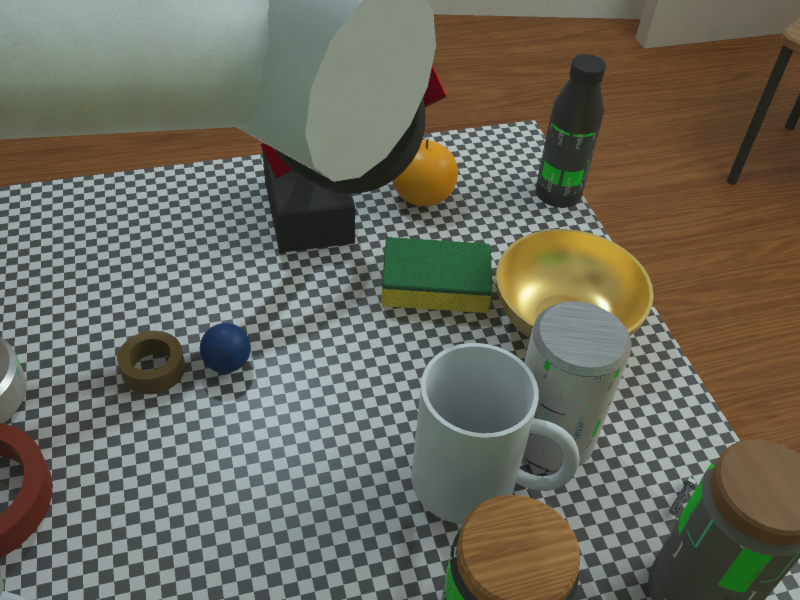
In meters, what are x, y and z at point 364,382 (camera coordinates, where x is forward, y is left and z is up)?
(0.684, 0.028, -0.066)

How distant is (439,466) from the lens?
562 millimetres

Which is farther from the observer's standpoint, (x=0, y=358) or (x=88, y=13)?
(x=0, y=358)

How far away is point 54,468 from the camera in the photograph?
24.29 inches

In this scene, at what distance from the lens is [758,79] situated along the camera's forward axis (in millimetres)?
2816

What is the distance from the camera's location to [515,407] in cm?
59.2

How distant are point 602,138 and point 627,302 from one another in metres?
1.922

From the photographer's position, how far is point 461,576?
18.41 inches

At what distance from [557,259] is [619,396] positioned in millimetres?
141

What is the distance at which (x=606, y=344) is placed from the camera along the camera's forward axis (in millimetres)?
562

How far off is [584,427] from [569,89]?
0.328 m

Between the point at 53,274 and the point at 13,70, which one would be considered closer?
the point at 13,70

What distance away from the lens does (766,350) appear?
6.558 feet

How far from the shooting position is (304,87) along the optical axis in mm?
290

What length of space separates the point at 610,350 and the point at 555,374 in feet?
0.130

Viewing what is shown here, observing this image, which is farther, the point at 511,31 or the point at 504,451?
the point at 511,31

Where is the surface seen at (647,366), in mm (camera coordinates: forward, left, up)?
(710, -206, -55)

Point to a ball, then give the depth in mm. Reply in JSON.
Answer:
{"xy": [225, 347], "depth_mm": 656}
